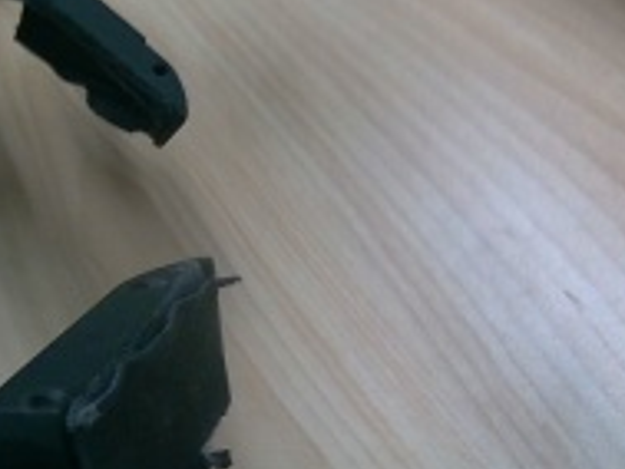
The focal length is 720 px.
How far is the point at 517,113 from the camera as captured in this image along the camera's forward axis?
0.647 ft

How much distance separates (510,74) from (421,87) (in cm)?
2.7

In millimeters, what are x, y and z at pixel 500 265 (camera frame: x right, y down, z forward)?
(47, 8, 175)

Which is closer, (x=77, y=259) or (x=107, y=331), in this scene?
(x=107, y=331)

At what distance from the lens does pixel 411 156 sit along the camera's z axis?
202mm

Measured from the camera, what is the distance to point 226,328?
7.62 inches

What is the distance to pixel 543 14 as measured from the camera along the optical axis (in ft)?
0.699

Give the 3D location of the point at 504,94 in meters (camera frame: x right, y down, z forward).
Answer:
(0.055, -0.041, 0.202)

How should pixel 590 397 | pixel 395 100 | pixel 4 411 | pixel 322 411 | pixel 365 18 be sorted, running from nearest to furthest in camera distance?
pixel 4 411 → pixel 590 397 → pixel 322 411 → pixel 395 100 → pixel 365 18

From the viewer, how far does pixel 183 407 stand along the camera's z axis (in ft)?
0.280

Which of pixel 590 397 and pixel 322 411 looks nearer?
pixel 590 397

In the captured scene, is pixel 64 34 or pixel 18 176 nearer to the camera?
pixel 64 34

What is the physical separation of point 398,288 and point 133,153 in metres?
0.102

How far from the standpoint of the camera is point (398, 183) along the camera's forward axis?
199mm

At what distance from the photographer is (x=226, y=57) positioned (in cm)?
24.8

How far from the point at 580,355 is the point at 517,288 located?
0.023 meters

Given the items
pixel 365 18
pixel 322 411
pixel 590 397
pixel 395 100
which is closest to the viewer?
pixel 590 397

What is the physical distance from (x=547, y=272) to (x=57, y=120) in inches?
6.72

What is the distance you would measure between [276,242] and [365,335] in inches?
1.57

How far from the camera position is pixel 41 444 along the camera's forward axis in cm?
6.8

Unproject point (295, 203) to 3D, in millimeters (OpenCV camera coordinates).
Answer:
(-4, -9, 207)

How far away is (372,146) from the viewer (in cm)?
20.8

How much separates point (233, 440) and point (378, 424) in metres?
0.036
